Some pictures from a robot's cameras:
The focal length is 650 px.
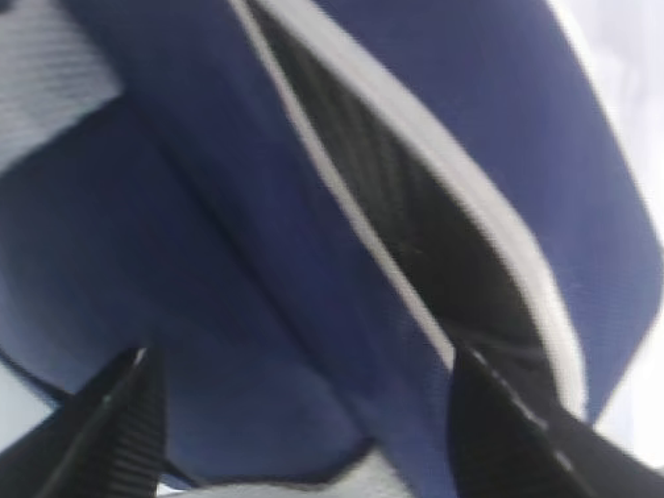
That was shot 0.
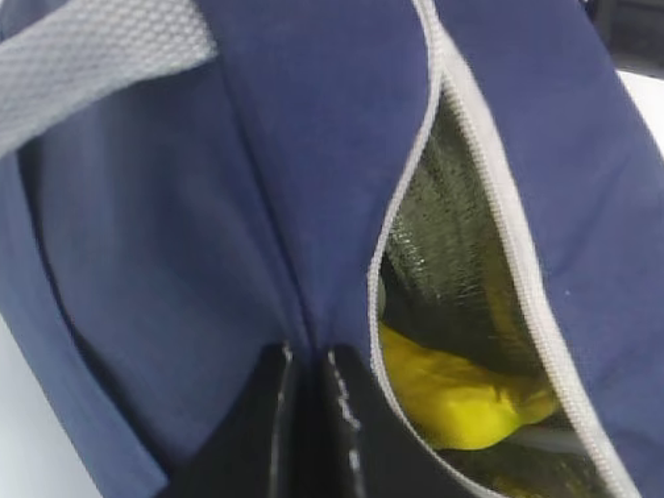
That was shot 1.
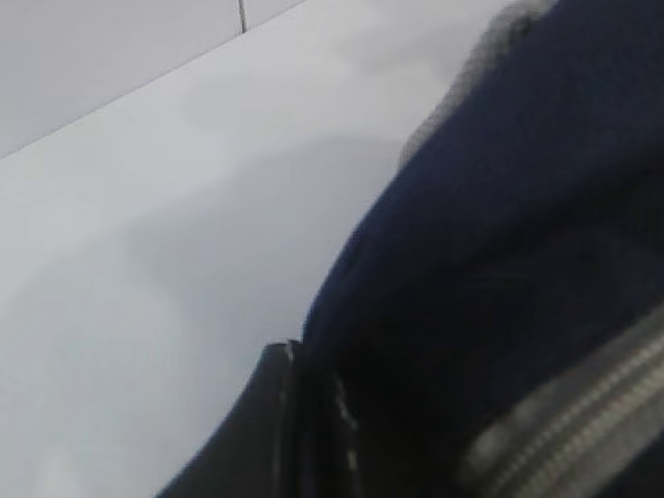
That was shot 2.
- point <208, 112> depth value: 35 centimeters.
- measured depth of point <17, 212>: 30 centimeters.
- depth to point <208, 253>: 29 centimeters.
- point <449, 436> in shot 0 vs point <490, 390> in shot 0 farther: Point <449, 436> in shot 0.
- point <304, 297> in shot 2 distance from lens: 28 centimeters.
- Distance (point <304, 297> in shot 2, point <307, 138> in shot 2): 10 centimeters.
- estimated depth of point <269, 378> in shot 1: 10 centimeters.
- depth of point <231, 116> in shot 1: 11 centimeters.
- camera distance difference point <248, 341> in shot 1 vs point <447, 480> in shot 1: 4 centimeters.
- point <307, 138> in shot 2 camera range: 34 centimeters.
